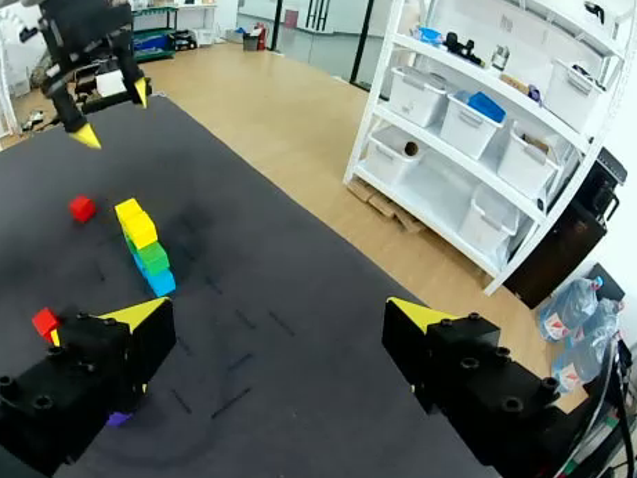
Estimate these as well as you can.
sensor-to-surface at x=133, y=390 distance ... 6.7 centimeters
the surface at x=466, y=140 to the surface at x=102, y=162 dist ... 139.2 centimeters
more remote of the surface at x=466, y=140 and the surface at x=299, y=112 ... the surface at x=299, y=112
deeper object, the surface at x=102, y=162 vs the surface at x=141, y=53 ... the surface at x=141, y=53
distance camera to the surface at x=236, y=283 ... 39.1 centimeters
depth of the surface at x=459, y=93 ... 125.4 centimeters
